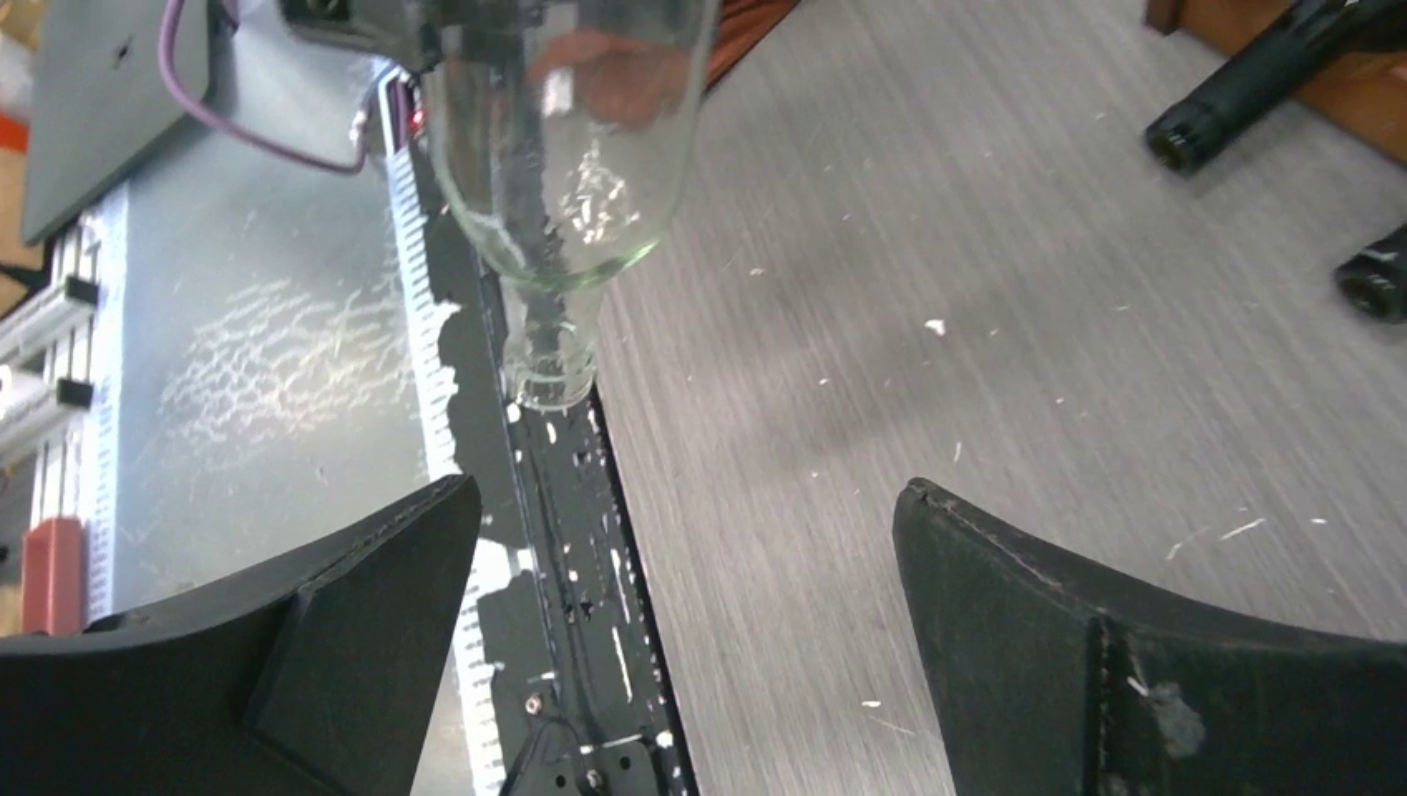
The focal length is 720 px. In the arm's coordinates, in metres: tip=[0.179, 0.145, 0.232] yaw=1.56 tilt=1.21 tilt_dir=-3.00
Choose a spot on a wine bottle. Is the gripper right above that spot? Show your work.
Wine bottle: pixel (1223, 98)
Going straight down, the gripper lands at: (858, 575)
Error right in the picture ≈ 0.172 m
Error up in the picture ≈ 0.181 m
Picture right, in the arm's axes = (cos(yaw), sin(yaw)) = (cos(1.56), sin(1.56)) = (0.011, 1.000)
Picture up, in the arm's axes = (-sin(yaw), cos(yaw)) = (-1.000, 0.011)
Move = error right · picture right + error up · picture up = 0.172 · (0.011, 1.000) + 0.181 · (-1.000, 0.011) = (-0.179, 0.174) m
Goal = tip + move = (0.179, 0.145) + (-0.179, 0.174) = (0.000, 0.319) m
Length of the move = √((-0.179)² + 0.174²) = 0.250 m
Lined up (within 0.02 m)? 0.250 ≥ 0.02, so no
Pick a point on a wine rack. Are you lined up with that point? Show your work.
Wine rack: pixel (1356, 92)
Going straight down, the gripper lands at: (858, 575)
Error right in the picture ≈ 0.221 m
Error up in the picture ≈ 0.181 m
Picture right, in the arm's axes = (cos(yaw), sin(yaw)) = (cos(1.56), sin(1.56)) = (0.011, 1.000)
Picture up, in the arm's axes = (-sin(yaw), cos(yaw)) = (-1.000, 0.011)
Move = error right · picture right + error up · picture up = 0.221 · (0.011, 1.000) + 0.181 · (-1.000, 0.011) = (-0.179, 0.223) m
Goal = tip + move = (0.179, 0.145) + (-0.179, 0.223) = (0.000, 0.368) m
Length of the move = √((-0.179)² + 0.223²) = 0.286 m
Lined up (within 0.02 m)? 0.286 ≥ 0.02, so no
